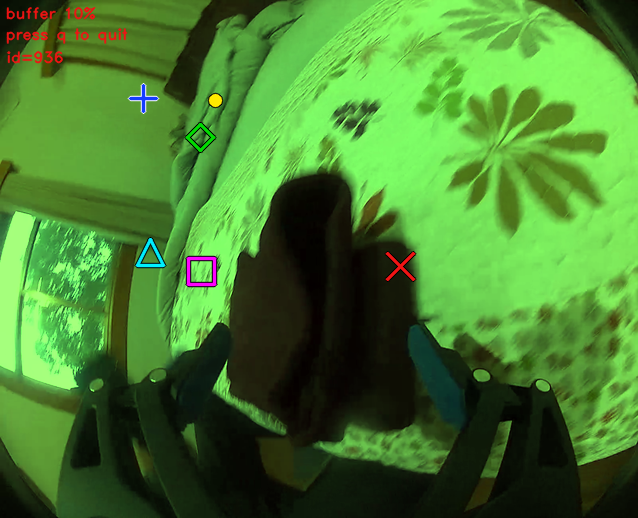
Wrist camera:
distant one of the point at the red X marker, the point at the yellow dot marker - The point at the yellow dot marker
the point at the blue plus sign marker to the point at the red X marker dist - 2670 mm
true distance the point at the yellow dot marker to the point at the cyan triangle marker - 1303 mm
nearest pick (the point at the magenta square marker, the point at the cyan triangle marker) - The point at the magenta square marker
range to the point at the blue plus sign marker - 1455 mm
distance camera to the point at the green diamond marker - 1033 mm
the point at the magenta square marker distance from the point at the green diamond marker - 725 mm
